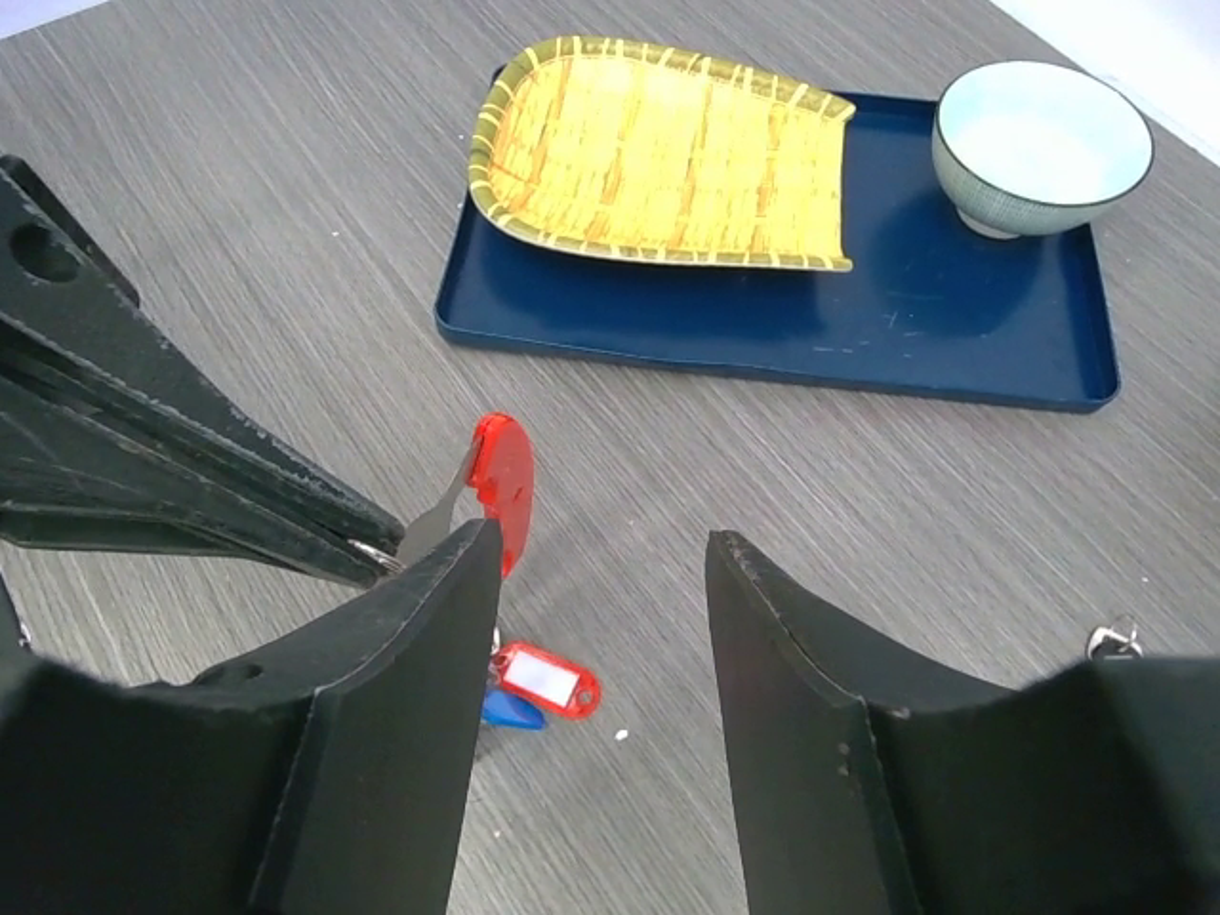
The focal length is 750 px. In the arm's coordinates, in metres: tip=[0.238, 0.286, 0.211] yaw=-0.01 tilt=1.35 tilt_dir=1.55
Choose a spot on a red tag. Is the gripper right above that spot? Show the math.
Red tag: at (544, 681)
Going straight down, the gripper lands at: (593, 704)
Gap right in the picture: about -0.020 m
Gap up in the picture: about 0.006 m
Picture right, in the arm's axes = (cos(yaw), sin(yaw)) = (cos(-0.01), sin(-0.01)) = (1.000, -0.010)
Picture up, in the arm's axes = (-sin(yaw), cos(yaw)) = (0.010, 1.000)
Move = gap right * picture right + gap up * picture up = -0.020 * (1.000, -0.010) + 0.006 * (0.010, 1.000) = (-0.020, 0.006) m
Goal = tip + move = (0.238, 0.286) + (-0.020, 0.006) = (0.218, 0.292) m
Distance to move = sqrt((-0.020)^2 + 0.006^2) = 0.021 m
Lined up (within 0.02 m)? 0.021 >= 0.02, so no
